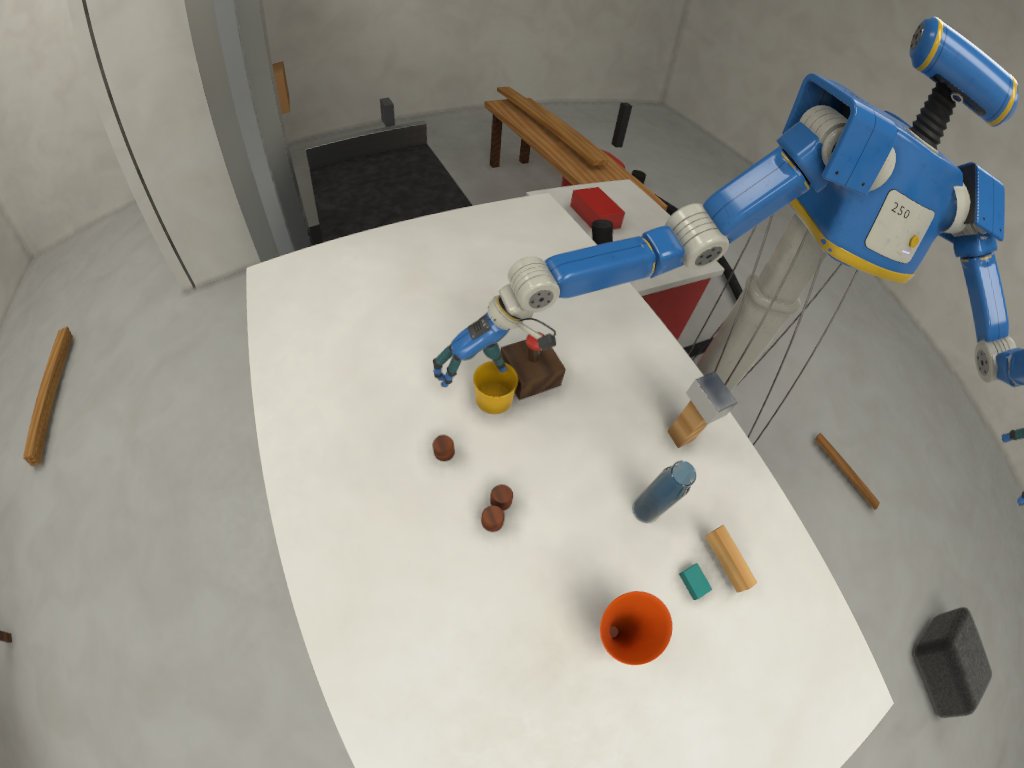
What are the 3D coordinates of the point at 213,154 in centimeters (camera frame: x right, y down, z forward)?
(-156.0, -119.9, 169.1)

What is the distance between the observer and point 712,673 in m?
0.60

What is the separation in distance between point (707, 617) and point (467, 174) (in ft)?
10.56

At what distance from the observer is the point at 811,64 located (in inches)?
104.22

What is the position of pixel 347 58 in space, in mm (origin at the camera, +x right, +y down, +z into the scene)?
(-1466, -2900, 2949)

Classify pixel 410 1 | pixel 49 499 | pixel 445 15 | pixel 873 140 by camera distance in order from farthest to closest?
pixel 445 15 → pixel 410 1 → pixel 49 499 → pixel 873 140

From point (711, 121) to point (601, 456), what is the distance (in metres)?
5.07

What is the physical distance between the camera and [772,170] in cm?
58.2

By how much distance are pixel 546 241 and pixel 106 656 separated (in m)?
2.47

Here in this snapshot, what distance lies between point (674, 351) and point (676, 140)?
4095 mm

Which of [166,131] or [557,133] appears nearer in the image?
[166,131]

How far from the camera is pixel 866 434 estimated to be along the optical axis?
2.01 metres

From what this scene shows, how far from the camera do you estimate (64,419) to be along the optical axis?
162.2 centimetres

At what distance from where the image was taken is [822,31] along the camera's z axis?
233.9cm

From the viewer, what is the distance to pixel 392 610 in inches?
25.23

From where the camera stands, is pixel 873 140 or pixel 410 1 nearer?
pixel 873 140

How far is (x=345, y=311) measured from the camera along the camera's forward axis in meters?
0.99

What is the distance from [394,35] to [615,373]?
153.73 inches

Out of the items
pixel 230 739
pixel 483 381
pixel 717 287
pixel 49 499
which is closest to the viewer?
pixel 483 381

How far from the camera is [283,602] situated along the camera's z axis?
136.9 centimetres

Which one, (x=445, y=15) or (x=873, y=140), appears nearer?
(x=873, y=140)

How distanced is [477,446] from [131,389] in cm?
228.1

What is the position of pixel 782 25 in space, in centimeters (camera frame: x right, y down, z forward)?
(265.3, -351.7, 266.4)
